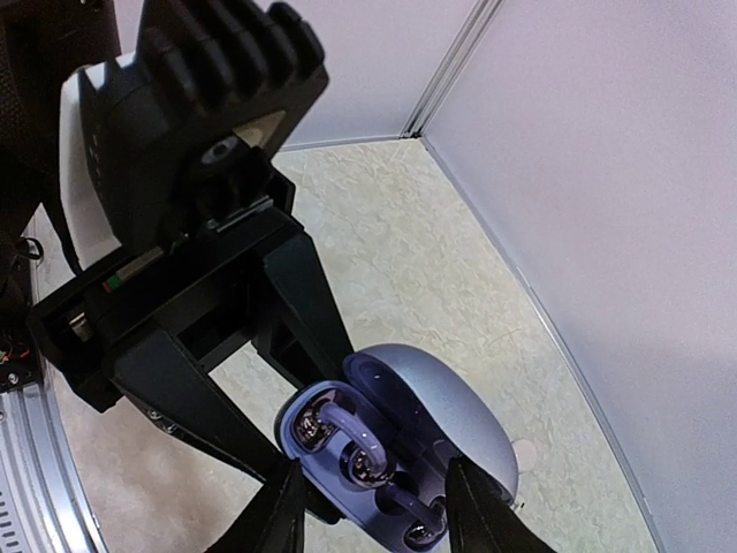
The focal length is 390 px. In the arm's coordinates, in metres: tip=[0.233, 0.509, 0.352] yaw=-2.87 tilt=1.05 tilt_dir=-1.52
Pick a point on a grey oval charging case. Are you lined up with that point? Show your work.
Grey oval charging case: pixel (420, 409)
Going straight down, the gripper lands at: (374, 477)
Error right in the picture ≈ 0.006 m
Error up in the picture ≈ 0.015 m
Picture right, in the arm's axes = (cos(yaw), sin(yaw)) = (cos(-2.87), sin(-2.87)) = (-0.963, -0.268)
Picture up, in the arm's axes = (-sin(yaw), cos(yaw)) = (0.268, -0.963)
Move = error right × picture right + error up × picture up = 0.006 × (-0.963, -0.268) + 0.015 × (0.268, -0.963) = (-0.002, -0.016) m
New position = tip + move = (0.233, 0.509) + (-0.002, -0.016) = (0.231, 0.493) m
Distance to move = √((-0.002)² + (-0.016)²) = 0.016 m
Lined up (within 0.02 m)? 0.016 < 0.02, so yes
